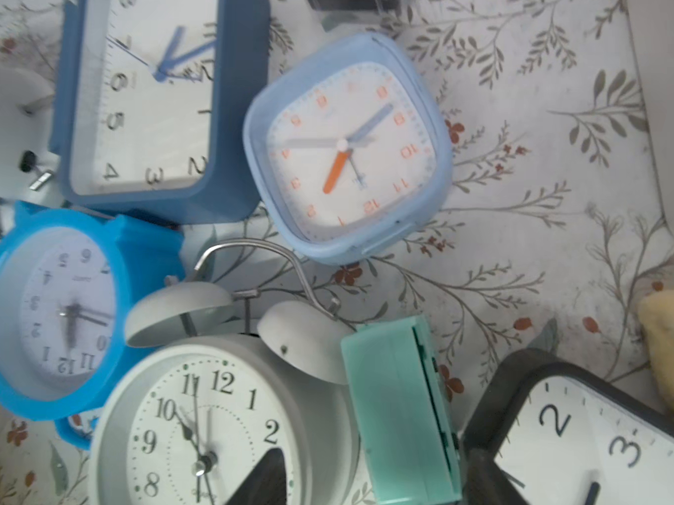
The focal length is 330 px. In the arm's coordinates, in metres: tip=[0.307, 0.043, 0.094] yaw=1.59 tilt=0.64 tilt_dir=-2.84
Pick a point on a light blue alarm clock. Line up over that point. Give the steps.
Light blue alarm clock: at (73, 267)
Where the gripper would land: (391, 447)
Offset right in the image ≈ -0.188 m
Offset up in the image ≈ 0.070 m
Image right, in the arm's axes = (cos(yaw), sin(yaw)) = (cos(1.59), sin(1.59)) = (-0.019, 1.000)
Image up, in the arm's axes = (-sin(yaw), cos(yaw)) = (-1.000, -0.019)
Move = offset right × image right + offset up × image up = -0.188 × (-0.019, 1.000) + 0.070 × (-1.000, -0.019) = (-0.066, -0.189) m
Target = tip + move = (0.307, 0.043) + (-0.066, -0.189) = (0.241, -0.146) m
Length of the move = √((-0.066)² + (-0.189)²) = 0.200 m
Lined up already (within 0.02 m)? 0.200 ≥ 0.02, so no
